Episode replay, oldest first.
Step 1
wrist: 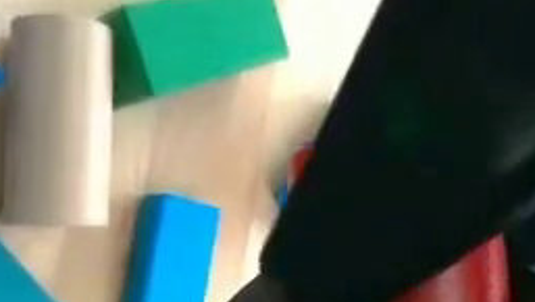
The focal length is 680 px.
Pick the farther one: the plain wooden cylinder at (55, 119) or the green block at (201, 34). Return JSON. {"estimate": "green block"}
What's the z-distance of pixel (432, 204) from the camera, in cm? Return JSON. {"estimate_cm": 6.5}
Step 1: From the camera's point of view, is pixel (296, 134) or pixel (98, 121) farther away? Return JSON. {"estimate": "pixel (296, 134)"}
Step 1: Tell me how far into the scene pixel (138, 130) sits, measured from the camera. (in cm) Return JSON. {"estimate_cm": 24.2}
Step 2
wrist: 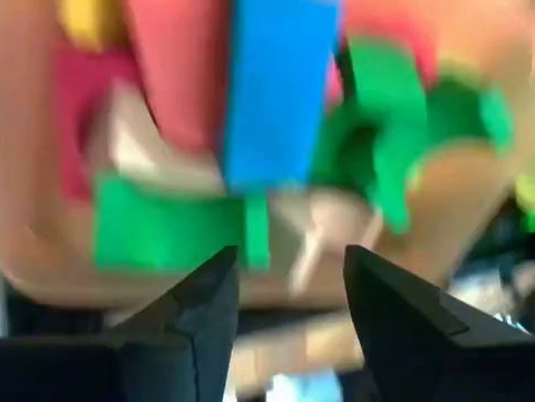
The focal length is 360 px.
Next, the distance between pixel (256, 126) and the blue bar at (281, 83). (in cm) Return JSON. {"estimate_cm": 1.5}
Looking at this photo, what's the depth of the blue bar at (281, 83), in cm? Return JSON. {"estimate_cm": 10.4}
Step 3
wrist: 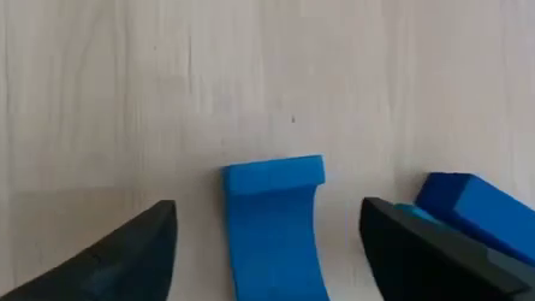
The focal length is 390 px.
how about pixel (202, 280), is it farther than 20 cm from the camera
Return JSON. {"estimate": false}
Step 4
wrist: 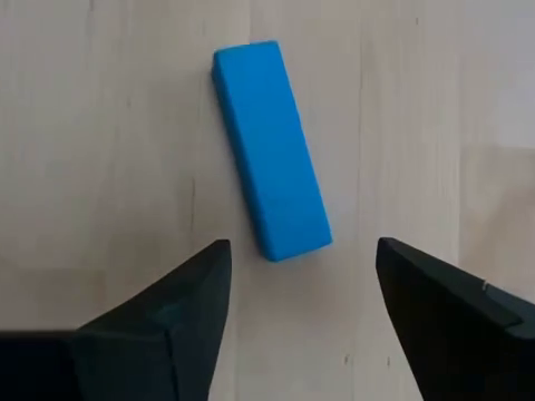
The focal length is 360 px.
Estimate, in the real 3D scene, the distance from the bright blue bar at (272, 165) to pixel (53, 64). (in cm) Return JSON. {"estimate_cm": 8.6}
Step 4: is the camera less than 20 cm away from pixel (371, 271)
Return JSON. {"estimate": true}
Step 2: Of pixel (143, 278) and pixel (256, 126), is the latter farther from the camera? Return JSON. {"estimate": false}
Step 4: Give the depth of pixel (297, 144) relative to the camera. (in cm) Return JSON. {"estimate_cm": 12.6}
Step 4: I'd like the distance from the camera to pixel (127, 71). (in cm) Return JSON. {"estimate_cm": 13.2}
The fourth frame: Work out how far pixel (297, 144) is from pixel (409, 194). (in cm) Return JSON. {"estimate_cm": 5.8}
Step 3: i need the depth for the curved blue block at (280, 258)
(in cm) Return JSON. {"estimate_cm": 13.1}
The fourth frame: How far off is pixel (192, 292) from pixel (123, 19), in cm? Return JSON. {"estimate_cm": 11.2}
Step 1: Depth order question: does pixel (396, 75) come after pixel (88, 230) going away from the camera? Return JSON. {"estimate": false}
